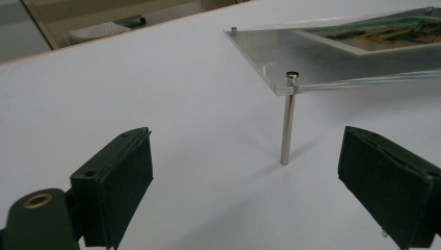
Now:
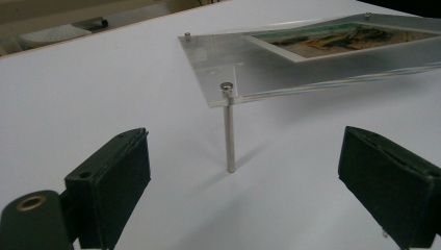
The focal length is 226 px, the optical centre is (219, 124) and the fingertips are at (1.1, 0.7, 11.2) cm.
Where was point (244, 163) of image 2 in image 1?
[298, 155]
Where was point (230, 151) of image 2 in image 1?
[286, 142]
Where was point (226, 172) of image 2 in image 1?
[278, 164]
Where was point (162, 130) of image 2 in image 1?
[210, 123]
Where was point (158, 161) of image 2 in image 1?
[205, 153]
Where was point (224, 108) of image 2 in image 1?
[286, 97]
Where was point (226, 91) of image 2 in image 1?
[291, 79]
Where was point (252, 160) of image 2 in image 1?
[306, 153]
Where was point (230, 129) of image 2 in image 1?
[290, 120]
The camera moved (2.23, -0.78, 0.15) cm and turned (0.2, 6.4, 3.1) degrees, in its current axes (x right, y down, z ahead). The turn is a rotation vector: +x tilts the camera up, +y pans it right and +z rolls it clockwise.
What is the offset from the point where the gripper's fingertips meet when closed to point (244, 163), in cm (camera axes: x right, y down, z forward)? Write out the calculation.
Match in image 1: (298, 155)
Lens distortion: small
With the camera's turn undone = (298, 155) rotated by (-0.2, -6.4, -3.1) degrees = (272, 151)
Shift in x = 272 - 244 = 28 px
Pixels from centre = 272 - 219 = 53 px
Depth = (focal length * move right - pixels from centre * move ahead) / shift = (226 * 2.23 - 53 * 0.15) / 28 = (503.98 - 7.95) / 28 = 496.03 / 28 = 17.7 cm
Right of the camera = (x - centre x) * depth / focal length = (244 - 219) * 17.7 / 226 = 2.0 cm
Down from the camera = (y - centre y) * depth / focal length = (163 - 124) * 17.7 / 226 = 3.1 cm
From the fingertips = (right, down, depth) - fingertips = (2.0, 3.1, 17.7) - (1.1, 0.7, 11.2) = (0.9, 2.4, 6.5) cm
Between the fingers? no
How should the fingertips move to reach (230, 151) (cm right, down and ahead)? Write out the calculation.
Match in image 1: (286, 142)
Lens distortion: small
With the camera's turn undone = (286, 142) rotated by (-0.2, -6.4, -3.1) degrees = (260, 139)
Shift in x = 260 - 230 = 30 px
Pixels from centre = 260 - 219 = 41 px
Depth = (focal length * move right - pixels from centre * move ahead) / shift = (226 * 2.23 - 41 * 0.15) / 30 = (503.98 - 6.15) / 30 = 497.83 / 30 = 16.6 cm
Right of the camera = (x - centre x) * depth / focal length = (230 - 219) * 16.6 / 226 = 0.8 cm
Down from the camera = (y - centre y) * depth / focal length = (151 - 124) * 16.6 / 226 = 2.0 cm
From the fingertips = (right, down, depth) - fingertips = (0.8, 2.0, 16.6) - (1.1, 0.7, 11.2) = (-0.3, 1.3, 5.4) cm
Between the fingers? no
